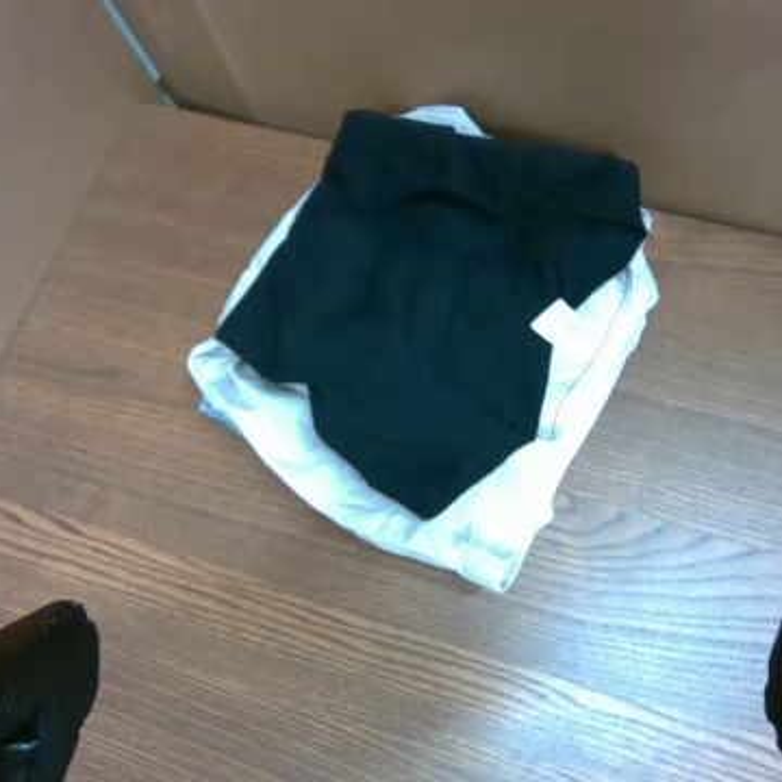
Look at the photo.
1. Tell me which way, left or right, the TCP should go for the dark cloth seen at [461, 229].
Right.
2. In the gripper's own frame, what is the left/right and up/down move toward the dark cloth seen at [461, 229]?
2 centimeters to the right; 4 centimeters down.
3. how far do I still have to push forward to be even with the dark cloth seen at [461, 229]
Approximately 41 centimeters.
